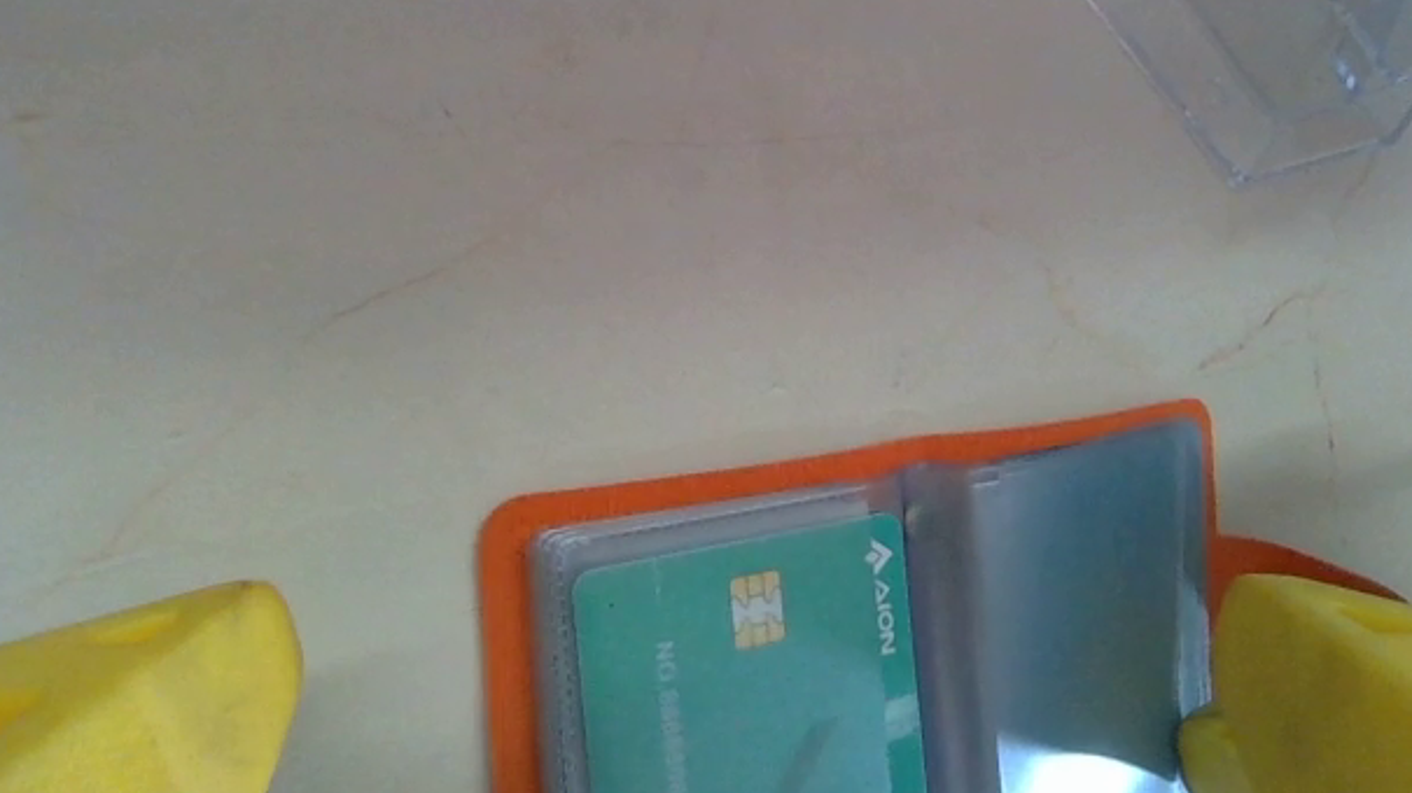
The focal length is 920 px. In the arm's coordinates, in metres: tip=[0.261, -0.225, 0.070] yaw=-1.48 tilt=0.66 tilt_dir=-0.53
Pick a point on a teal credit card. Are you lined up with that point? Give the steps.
Teal credit card: pixel (748, 670)
Going straight down, the gripper lands at: (622, 543)
Offset right in the image ≈ 0.019 m
Offset up in the image ≈ -0.021 m
Image right, in the arm's axes = (cos(yaw), sin(yaw)) = (cos(-1.48), sin(-1.48)) = (0.091, -0.996)
Image up, in the arm's axes = (-sin(yaw), cos(yaw)) = (0.996, 0.091)
Move = offset right * image right + offset up * image up = 0.019 * (0.091, -0.996) + (-0.021) * (0.996, 0.091) = (-0.019, -0.021) m
New position = tip + move = (0.261, -0.225) + (-0.019, -0.021) = (0.242, -0.246) m
Length of the move = sqrt((-0.019)^2 + (-0.021)^2) = 0.028 m
Lined up (within 0.02 m)? 0.028 >= 0.02, so no
